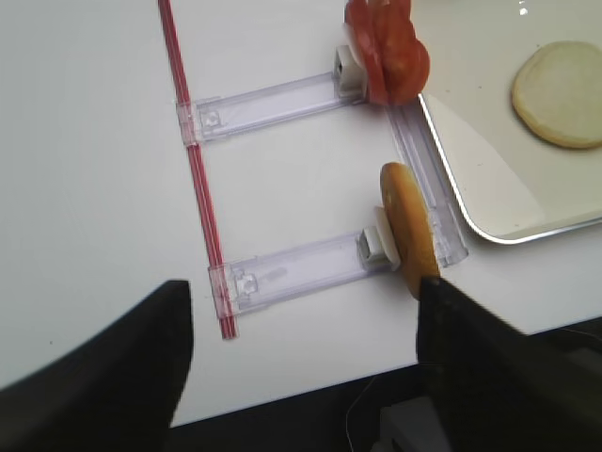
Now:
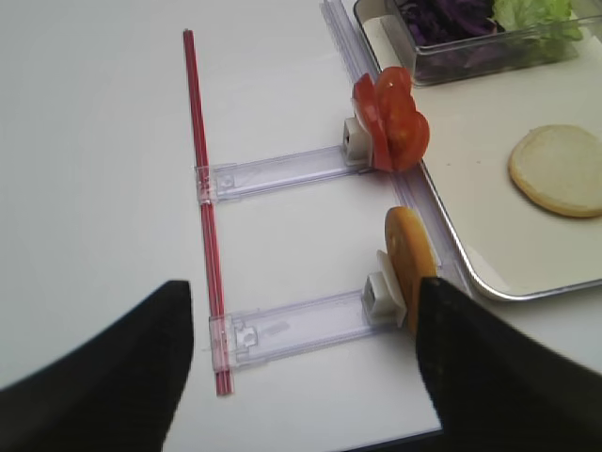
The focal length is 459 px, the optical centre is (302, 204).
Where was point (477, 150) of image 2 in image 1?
[479, 72]
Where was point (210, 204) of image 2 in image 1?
[196, 146]
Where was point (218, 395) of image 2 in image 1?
[224, 339]
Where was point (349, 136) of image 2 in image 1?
[341, 66]
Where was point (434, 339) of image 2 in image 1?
on the gripper
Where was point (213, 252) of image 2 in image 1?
[206, 199]
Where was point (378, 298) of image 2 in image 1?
[373, 253]
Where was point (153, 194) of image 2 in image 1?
[136, 136]
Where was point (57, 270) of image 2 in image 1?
[49, 223]
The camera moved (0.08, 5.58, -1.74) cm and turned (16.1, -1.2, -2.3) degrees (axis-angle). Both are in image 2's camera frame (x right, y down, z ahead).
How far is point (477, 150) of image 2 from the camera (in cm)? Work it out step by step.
Match in image 1: (479, 72)
Lens distortion: small
Without the rotation = (479, 72) rotated by (-16.1, 1.2, 2.3) degrees = (486, 211)
Shift in y = 211 − 150 = 61 px
Pixels from centre = 211 − 204 = 7 px
Depth = (focal length × move down − pixels from centre × move ahead) / shift = (459 × 5.58 − 7 × (-1.74)) / 61 = (2561.22 − (-12.18)) / 61 = 2573.4 / 61 = 42.2 cm
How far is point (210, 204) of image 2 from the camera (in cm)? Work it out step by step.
Match in image 1: (196, 146)
Lens distortion: small
Without the rotation = (196, 146) rotated by (-16.1, 1.2, 2.3) degrees = (206, 272)
Shift in y = 272 − 204 = 68 px
Pixels from centre = 272 − 204 = 68 px
Depth = (focal length × move down − pixels from centre × move ahead) / shift = (459 × 5.58 − 68 × (-1.74)) / 68 = (2561.22 − (-118.32)) / 68 = 2679.54 / 68 = 39.4 cm
